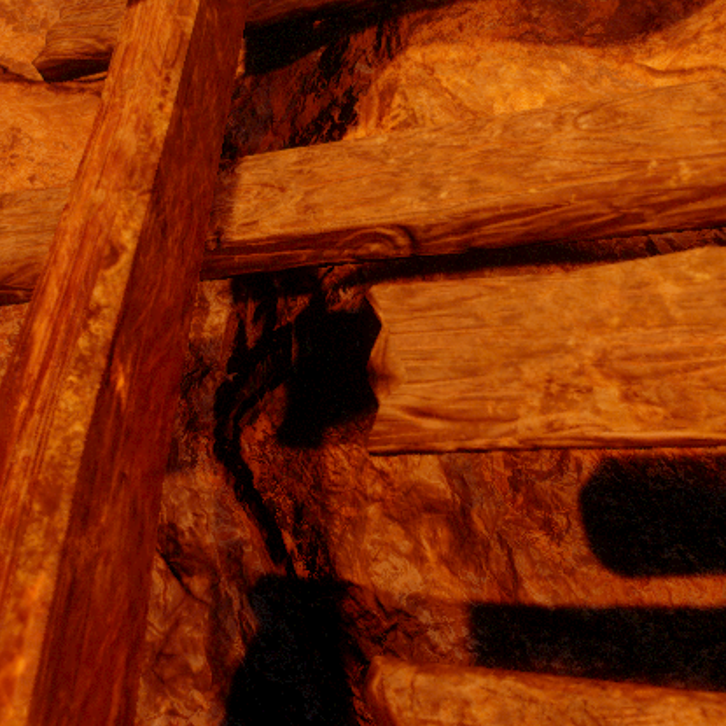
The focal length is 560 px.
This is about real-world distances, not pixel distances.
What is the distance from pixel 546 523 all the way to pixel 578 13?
3.81ft

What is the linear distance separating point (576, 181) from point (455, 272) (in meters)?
0.30

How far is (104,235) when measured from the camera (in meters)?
0.69

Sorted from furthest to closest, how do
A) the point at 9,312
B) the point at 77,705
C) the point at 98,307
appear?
1. the point at 9,312
2. the point at 98,307
3. the point at 77,705

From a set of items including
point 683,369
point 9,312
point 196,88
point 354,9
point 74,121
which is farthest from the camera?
point 74,121

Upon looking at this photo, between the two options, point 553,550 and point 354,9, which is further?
point 354,9

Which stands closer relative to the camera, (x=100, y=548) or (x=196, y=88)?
(x=100, y=548)

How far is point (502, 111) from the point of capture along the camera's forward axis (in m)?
1.19

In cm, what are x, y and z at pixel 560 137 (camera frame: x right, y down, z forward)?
(30, -35, 87)

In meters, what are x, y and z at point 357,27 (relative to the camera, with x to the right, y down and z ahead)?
(-0.02, -0.85, 1.37)

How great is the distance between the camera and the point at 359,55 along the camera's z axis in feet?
4.41

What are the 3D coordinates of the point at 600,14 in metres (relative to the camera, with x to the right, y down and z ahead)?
(0.55, -0.81, 1.30)

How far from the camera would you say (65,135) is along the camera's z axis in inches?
65.1

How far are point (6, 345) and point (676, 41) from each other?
1727mm

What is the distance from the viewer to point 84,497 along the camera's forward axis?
574 mm

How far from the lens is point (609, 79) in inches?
48.2

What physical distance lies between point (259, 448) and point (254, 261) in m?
0.45

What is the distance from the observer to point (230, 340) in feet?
4.31

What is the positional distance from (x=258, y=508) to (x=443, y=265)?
2.03 feet

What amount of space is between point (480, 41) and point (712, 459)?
0.98 m

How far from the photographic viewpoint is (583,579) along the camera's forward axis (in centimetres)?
92

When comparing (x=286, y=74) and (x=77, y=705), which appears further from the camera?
(x=286, y=74)

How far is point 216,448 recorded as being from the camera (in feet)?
4.03
